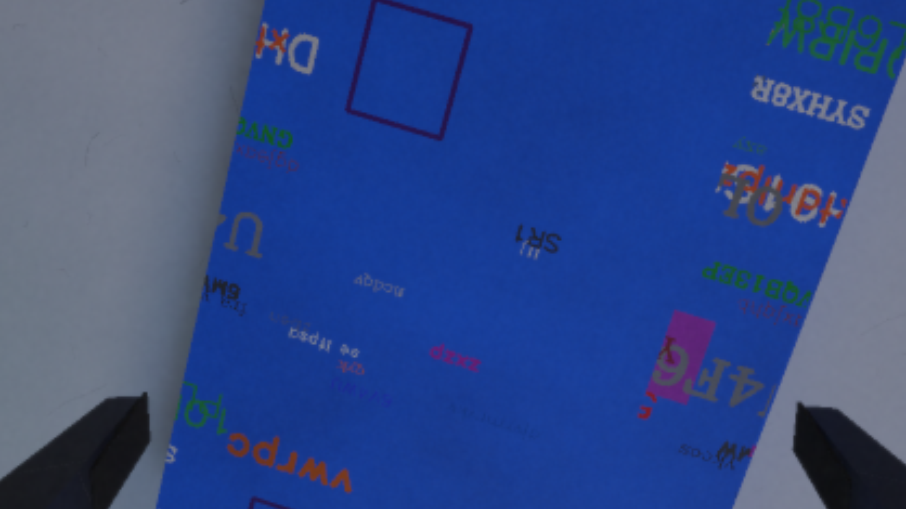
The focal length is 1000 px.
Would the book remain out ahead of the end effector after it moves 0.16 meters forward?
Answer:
Nope
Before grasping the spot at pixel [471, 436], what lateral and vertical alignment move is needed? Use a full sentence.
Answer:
For the TCP to aim directly at the spot at pixel [471, 436], the required in-plane correction is 0.001 meters left and 0.048 meters down.
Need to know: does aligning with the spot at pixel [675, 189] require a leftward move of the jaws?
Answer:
Nope
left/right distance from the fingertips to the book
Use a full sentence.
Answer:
Lining my fingers up with the book takes a sideways move of 0.009 meters right.
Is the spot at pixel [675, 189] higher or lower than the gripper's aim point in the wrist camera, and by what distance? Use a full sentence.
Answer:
In the end effector frame, the vertical misalignment between the approach axis and the spot at pixel [675, 189] is 0.009 meters up.
